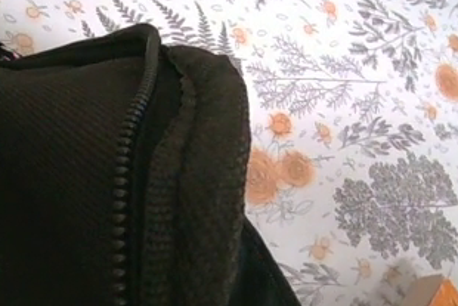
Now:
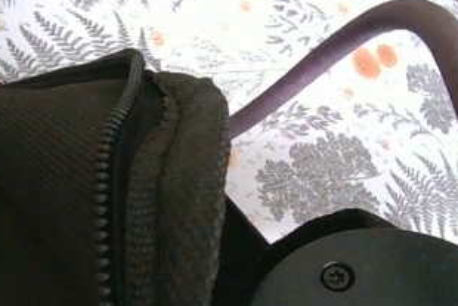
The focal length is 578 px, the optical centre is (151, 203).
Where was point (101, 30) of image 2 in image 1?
[181, 21]
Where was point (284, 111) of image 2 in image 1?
[366, 127]
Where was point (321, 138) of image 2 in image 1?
[402, 159]
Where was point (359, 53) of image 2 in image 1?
[444, 71]
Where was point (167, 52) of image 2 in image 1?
[249, 52]
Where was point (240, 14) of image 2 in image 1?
[325, 17]
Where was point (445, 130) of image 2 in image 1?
out of view
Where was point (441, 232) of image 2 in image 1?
out of view
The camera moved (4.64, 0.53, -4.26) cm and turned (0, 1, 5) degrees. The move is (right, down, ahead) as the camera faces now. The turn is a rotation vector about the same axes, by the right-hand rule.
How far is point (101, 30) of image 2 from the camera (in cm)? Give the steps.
Same point in image 1: (181, 21)
Lens distortion: small
Corrected for the turn = (181, 21) rotated by (0, -1, -5) degrees = (155, 20)
Disparity in x = 155 - 101 = 54 px
Pixels from centre = 155 - 151 = 4 px
Depth = (focal length × move right - pixels from centre × move ahead) / disparity = (578 × 4.64 - 4 × (-4.26)) / 54 = (2681.92 - (-17.04)) / 54 = 2698.96 / 54 = 50.0 cm
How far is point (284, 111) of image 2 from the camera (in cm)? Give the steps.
Same point in image 1: (366, 127)
Lens distortion: small
Corrected for the turn = (366, 127) rotated by (0, -1, -5) degrees = (347, 110)
Disparity in x = 347 - 284 = 63 px
Pixels from centre = 347 - 151 = 196 px
Depth = (focal length × move right - pixels from centre × move ahead) / disparity = (578 × 4.64 - 196 × (-4.26)) / 63 = (2681.92 - (-834.96)) / 63 = 3516.88 / 63 = 55.8 cm
